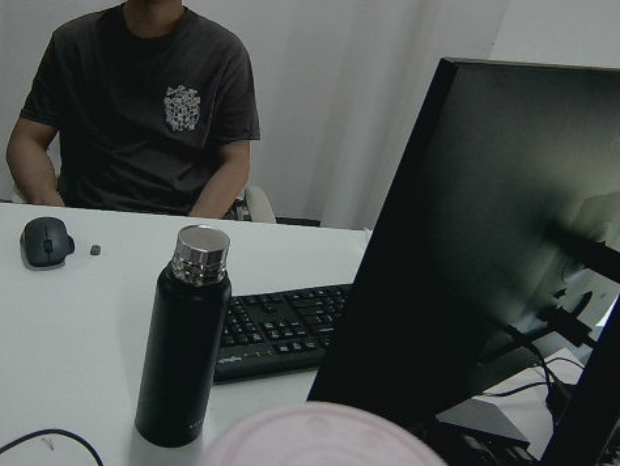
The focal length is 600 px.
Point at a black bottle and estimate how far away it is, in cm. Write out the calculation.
Location: (194, 286)
Edge pixels: (149, 330), (219, 341)
Size in the image = sqrt((219 - 149)^2 + (341 - 330)^2) = 71 px
Real size: about 6.6 cm
Distance from the camera = focal length * real size / size in the image = 600 * 6.6 / 71 = 55.8 cm
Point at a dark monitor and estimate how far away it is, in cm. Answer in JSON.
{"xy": [534, 161], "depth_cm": 40.3}
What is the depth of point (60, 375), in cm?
66.7
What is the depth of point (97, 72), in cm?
132.6
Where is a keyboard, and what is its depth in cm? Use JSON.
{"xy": [275, 334], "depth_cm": 77.4}
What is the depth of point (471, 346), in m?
0.497
